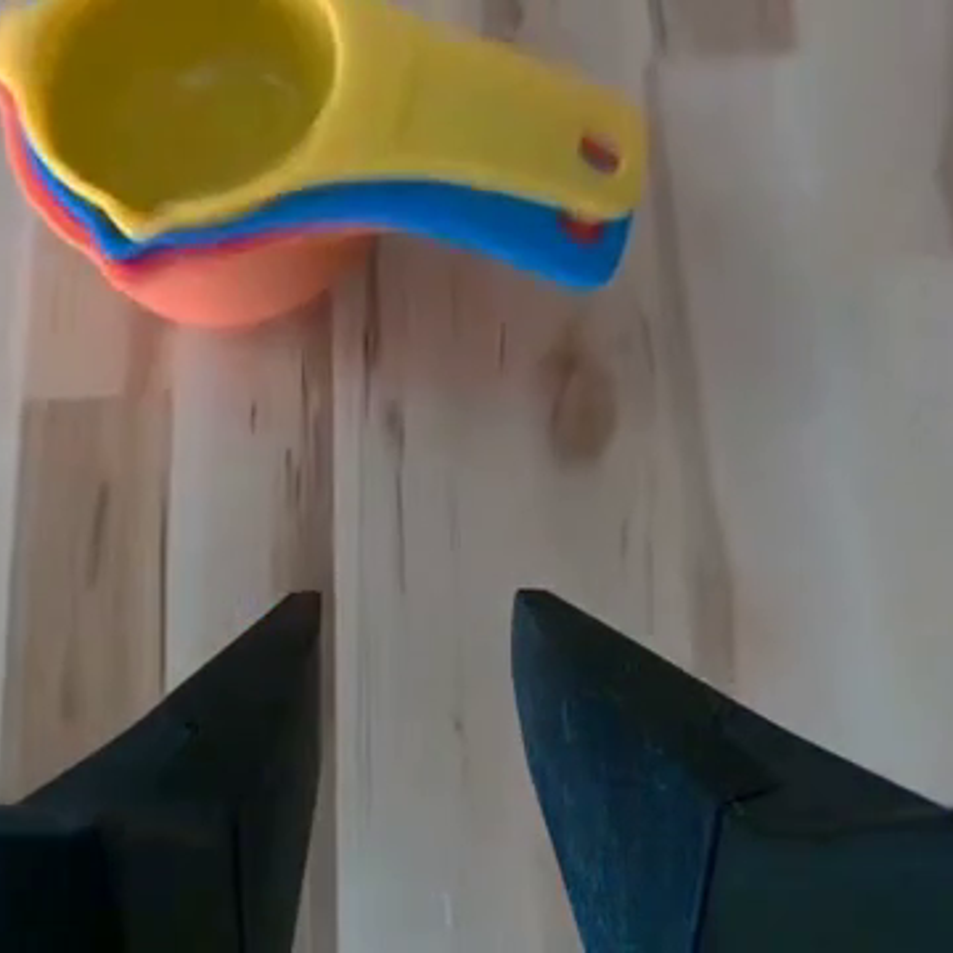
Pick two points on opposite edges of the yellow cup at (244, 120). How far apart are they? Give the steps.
True size ≈ 13.6 cm
Endpoints: (22, 120), (641, 120)
Apparent size = 641 - 22 = 619 px
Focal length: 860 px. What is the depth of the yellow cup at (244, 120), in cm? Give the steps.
Depth = focal length · true size / apparent size = 860 · 13.6 / 619 = 18.9 cm
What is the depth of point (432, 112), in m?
0.179
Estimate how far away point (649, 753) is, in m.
0.069
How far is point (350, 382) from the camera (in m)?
0.232
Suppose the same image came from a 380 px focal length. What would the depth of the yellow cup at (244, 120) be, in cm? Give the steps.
Depth = focal length · true size / apparent size = 380 · 13.6 / 619 = 8.3 cm
